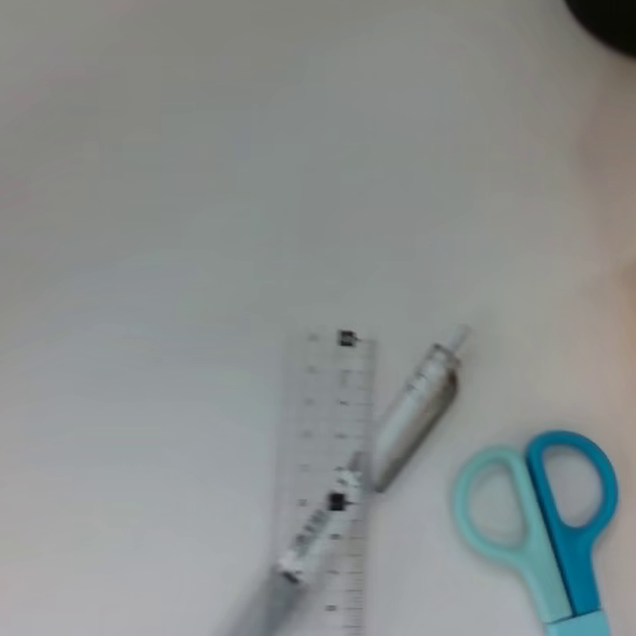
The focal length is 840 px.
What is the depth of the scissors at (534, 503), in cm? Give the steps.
Real size ≈ 4.9 cm
Opposite edges: (534, 438), (534, 603)
Size in pixels = 603 − 438 = 165 px
Distance = focal length × real size / size in pixels = 840 × 4.9 / 165 = 24.9 cm
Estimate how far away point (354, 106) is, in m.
0.303
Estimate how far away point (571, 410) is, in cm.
27.6
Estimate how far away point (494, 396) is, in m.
0.276
